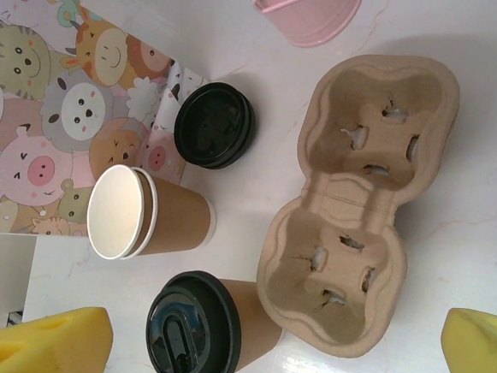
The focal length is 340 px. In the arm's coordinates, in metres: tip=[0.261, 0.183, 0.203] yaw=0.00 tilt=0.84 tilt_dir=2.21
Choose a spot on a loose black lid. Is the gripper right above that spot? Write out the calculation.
Loose black lid: pixel (214, 126)
Going straight down, the gripper lands at: (402, 293)
Error right in the image ≈ -0.193 m
Error up in the image ≈ 0.165 m
Image right, in the arm's axes = (cos(yaw), sin(yaw)) = (cos(0.00), sin(0.00)) = (1.000, 0.000)
Image up, in the arm's axes = (-sin(yaw), cos(yaw)) = (0.000, 1.000)
Move = error right × image right + error up × image up = -0.193 × (1.000, 0.000) + 0.165 × (0.000, 1.000) = (-0.193, 0.165) m
New position = tip + move = (0.261, 0.183) + (-0.193, 0.165) = (0.068, 0.348) m
Distance to move = √((-0.193)² + 0.165²) = 0.254 m
Lined up (within 0.02 m)? 0.254 ≥ 0.02, so no
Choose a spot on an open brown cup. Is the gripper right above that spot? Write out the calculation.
Open brown cup: pixel (145, 214)
Going straight down, the gripper lands at: (402, 293)
Error right in the image ≈ -0.196 m
Error up in the image ≈ 0.059 m
Image right, in the arm's axes = (cos(yaw), sin(yaw)) = (cos(0.00), sin(0.00)) = (1.000, 0.000)
Image up, in the arm's axes = (-sin(yaw), cos(yaw)) = (0.000, 1.000)
Move = error right × image right + error up × image up = -0.196 × (1.000, 0.000) + 0.059 × (0.000, 1.000) = (-0.196, 0.059) m
New position = tip + move = (0.261, 0.183) + (-0.196, 0.059) = (0.065, 0.242) m
Distance to move = √((-0.196)² + 0.059²) = 0.205 m
Lined up (within 0.02 m)? 0.205 ≥ 0.02, so no
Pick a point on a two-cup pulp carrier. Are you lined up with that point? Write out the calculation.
Two-cup pulp carrier: pixel (355, 205)
Going straight down, the gripper lands at: (402, 293)
Error right in the image ≈ -0.028 m
Error up in the image ≈ 0.058 m
Image right, in the arm's axes = (cos(yaw), sin(yaw)) = (cos(0.00), sin(0.00)) = (1.000, 0.000)
Image up, in the arm's axes = (-sin(yaw), cos(yaw)) = (0.000, 1.000)
Move = error right × image right + error up × image up = -0.028 × (1.000, 0.000) + 0.058 × (0.000, 1.000) = (-0.028, 0.058) m
New position = tip + move = (0.261, 0.183) + (-0.028, 0.058) = (0.233, 0.241) m
Distance to move = √((-0.028)² + 0.058²) = 0.064 m
Lined up (within 0.02 m)? 0.064 ≥ 0.02, so no
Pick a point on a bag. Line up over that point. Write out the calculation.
Bag: pixel (68, 103)
Going straight down, the gripper lands at: (402, 293)
Error right in the image ≈ -0.243 m
Error up in the image ≈ 0.153 m
Image right, in the arm's axes = (cos(yaw), sin(yaw)) = (cos(0.00), sin(0.00)) = (1.000, 0.000)
Image up, in the arm's axes = (-sin(yaw), cos(yaw)) = (0.000, 1.000)
Move = error right × image right + error up × image up = -0.243 × (1.000, 0.000) + 0.153 × (0.000, 1.000) = (-0.243, 0.153) m
New position = tip + move = (0.261, 0.183) + (-0.243, 0.153) = (0.018, 0.336) m
Distance to move = √((-0.243)² + 0.153²) = 0.287 m
Lined up to begin with (within 0.02 m)? 0.287 ≥ 0.02, so no
